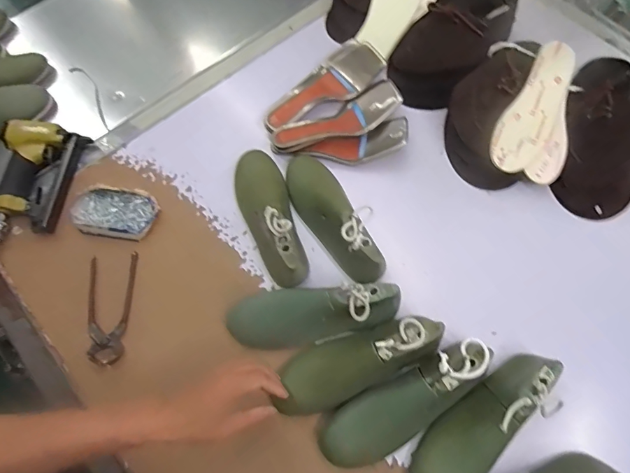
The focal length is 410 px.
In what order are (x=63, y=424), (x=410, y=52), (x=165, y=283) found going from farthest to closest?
(x=410, y=52), (x=165, y=283), (x=63, y=424)

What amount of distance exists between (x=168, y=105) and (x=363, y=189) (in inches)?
16.24

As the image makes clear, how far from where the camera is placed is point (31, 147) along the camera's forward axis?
0.733 meters

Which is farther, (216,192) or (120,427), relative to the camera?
(216,192)

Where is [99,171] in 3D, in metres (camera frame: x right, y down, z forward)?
(-0.380, -0.114, 0.746)

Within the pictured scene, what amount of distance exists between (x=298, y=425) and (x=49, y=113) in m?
0.752

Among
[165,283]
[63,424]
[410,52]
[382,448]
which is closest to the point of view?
[63,424]

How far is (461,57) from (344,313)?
1.704 feet

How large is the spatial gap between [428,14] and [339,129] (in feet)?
0.979

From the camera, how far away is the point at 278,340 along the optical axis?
593 millimetres

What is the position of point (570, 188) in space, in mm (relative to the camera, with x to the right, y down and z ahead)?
(416, -78, 662)

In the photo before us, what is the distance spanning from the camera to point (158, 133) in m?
0.773

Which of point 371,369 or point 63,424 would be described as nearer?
point 63,424

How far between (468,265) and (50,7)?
101.2 centimetres

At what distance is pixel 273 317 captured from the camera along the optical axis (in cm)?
59.1

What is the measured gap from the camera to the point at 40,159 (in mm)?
742

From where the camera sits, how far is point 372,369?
1.794ft

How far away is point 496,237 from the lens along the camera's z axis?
26.40 inches

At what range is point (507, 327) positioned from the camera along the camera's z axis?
0.610m

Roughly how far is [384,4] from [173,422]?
2.542 ft

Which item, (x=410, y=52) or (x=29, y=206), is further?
(x=410, y=52)

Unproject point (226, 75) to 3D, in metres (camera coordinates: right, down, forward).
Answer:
(-0.173, -0.316, 0.822)

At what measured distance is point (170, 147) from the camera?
774 mm
